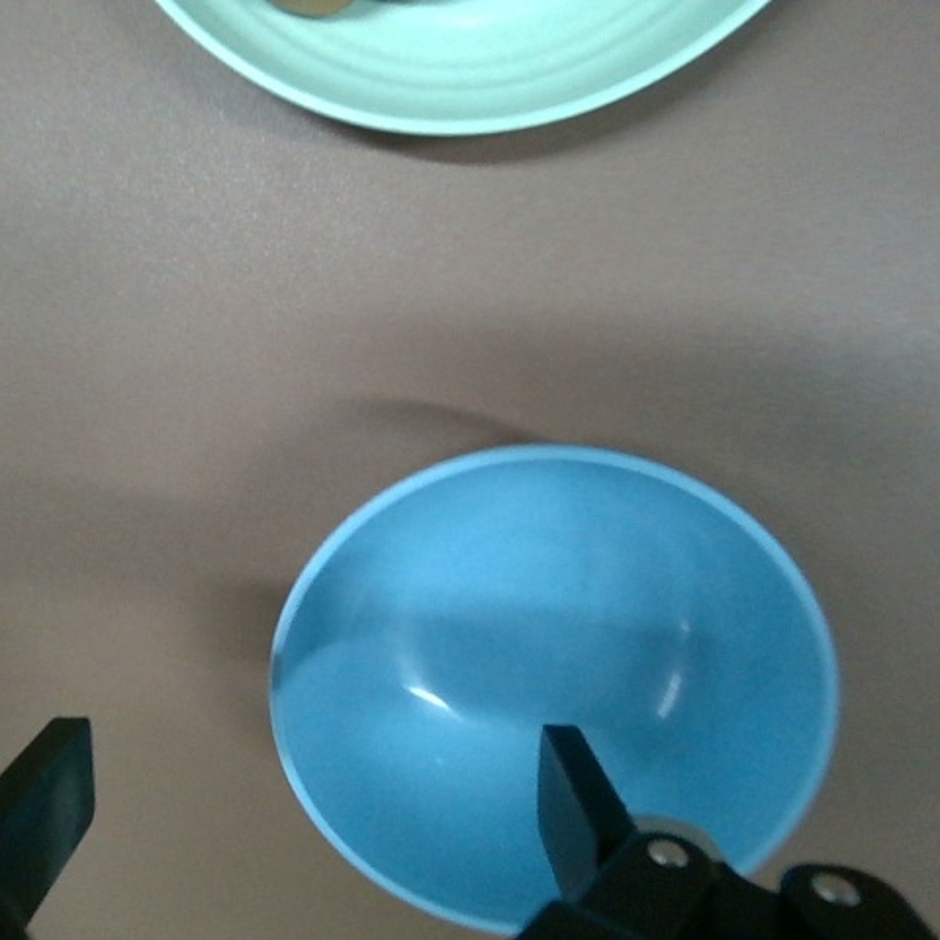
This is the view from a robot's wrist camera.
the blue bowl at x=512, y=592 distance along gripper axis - 66 millimetres
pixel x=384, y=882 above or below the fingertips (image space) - below
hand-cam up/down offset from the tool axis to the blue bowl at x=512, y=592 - up: 22 millimetres
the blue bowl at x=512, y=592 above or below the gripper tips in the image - above
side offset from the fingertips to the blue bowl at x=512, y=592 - right: 55 millimetres
